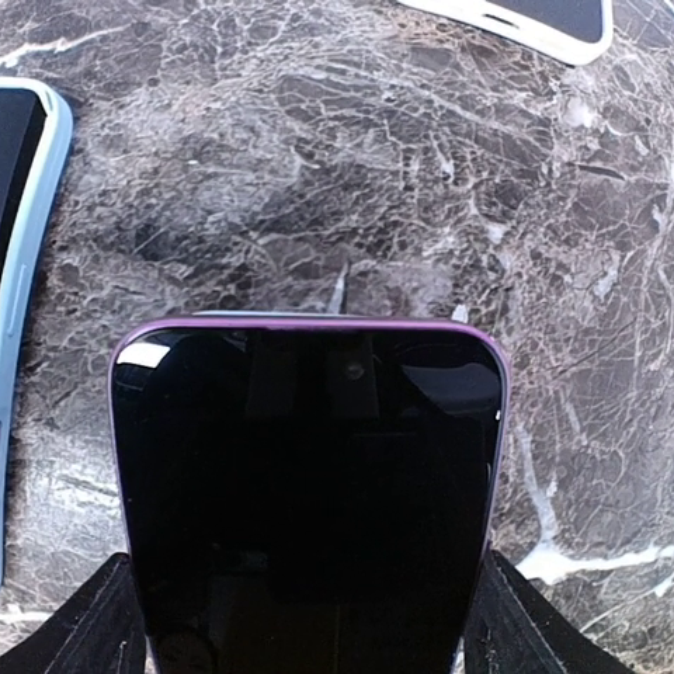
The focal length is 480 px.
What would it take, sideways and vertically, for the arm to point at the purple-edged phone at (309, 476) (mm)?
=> Right by 1 millimetre / up by 25 millimetres.
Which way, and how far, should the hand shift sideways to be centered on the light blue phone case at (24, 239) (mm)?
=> Left by 67 millimetres.
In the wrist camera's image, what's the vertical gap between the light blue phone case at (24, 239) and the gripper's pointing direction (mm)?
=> Up by 65 millimetres.
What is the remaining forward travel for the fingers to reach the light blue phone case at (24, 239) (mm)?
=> About 38 millimetres.
